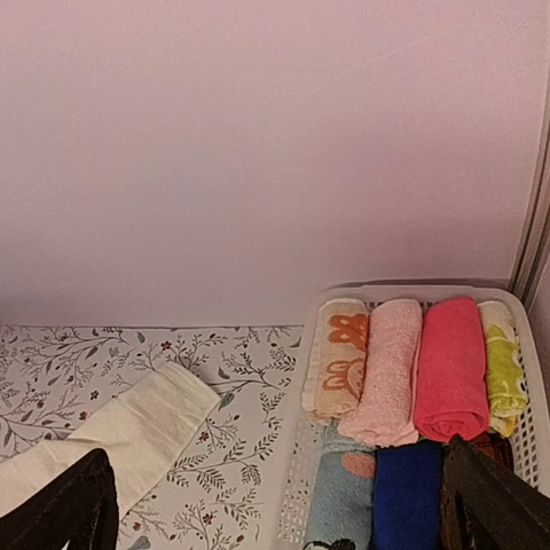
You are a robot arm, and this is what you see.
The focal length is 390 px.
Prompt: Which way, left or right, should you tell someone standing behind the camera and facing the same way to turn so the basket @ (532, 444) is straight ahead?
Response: right

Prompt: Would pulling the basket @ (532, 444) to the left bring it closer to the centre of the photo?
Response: yes

